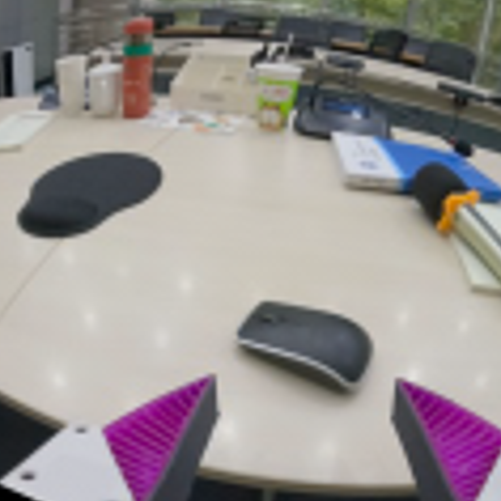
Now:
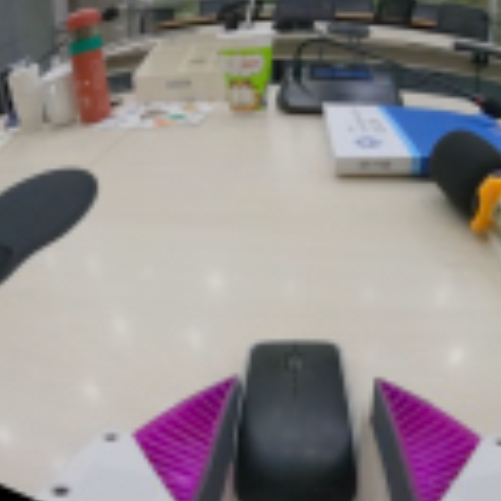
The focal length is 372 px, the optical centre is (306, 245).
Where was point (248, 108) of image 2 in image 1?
[273, 127]
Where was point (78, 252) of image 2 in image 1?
[160, 215]
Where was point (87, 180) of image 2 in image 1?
[150, 165]
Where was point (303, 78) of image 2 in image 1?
[316, 107]
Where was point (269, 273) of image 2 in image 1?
[307, 240]
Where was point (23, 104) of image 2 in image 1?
[67, 90]
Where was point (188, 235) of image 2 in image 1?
[247, 213]
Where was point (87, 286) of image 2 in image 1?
[175, 237]
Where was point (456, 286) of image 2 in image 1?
[425, 260]
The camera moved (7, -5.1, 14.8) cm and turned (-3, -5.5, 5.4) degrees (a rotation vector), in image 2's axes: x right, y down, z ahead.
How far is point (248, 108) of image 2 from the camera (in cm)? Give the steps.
In image 1: (273, 127)
Lens distortion: too large to triangulate
Estimated depth ~ 54.6 cm
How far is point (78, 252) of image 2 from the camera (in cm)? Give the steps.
In image 1: (160, 215)
Lens distortion: too large to triangulate
Estimated depth ~ 29.7 cm
